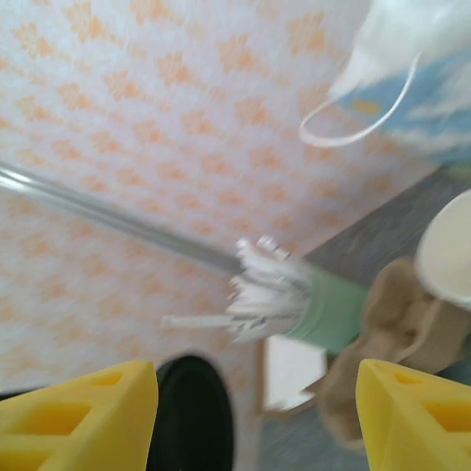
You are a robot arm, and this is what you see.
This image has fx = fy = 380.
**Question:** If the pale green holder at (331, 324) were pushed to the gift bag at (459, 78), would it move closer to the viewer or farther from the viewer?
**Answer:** Closer

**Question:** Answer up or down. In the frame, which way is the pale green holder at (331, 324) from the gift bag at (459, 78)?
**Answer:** Down

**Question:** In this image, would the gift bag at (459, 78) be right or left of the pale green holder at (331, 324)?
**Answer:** Right

